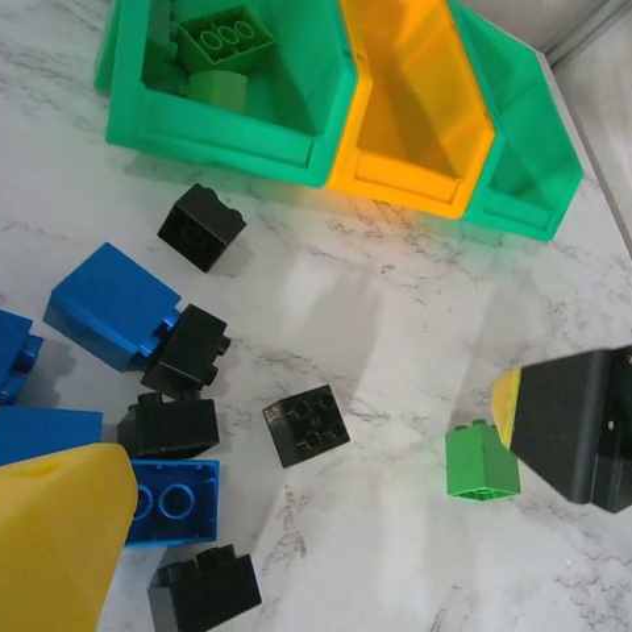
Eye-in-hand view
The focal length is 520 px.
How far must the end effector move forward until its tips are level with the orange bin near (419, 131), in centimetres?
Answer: Approximately 36.3 cm
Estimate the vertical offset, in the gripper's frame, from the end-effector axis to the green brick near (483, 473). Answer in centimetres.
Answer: Down: 15.5 cm
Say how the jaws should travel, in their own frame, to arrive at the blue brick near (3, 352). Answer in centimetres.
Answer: Left: 13.6 cm, down: 2.7 cm and forward: 7.8 cm
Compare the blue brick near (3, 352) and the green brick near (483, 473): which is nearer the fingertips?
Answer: The blue brick
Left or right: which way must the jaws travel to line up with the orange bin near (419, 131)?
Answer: Right
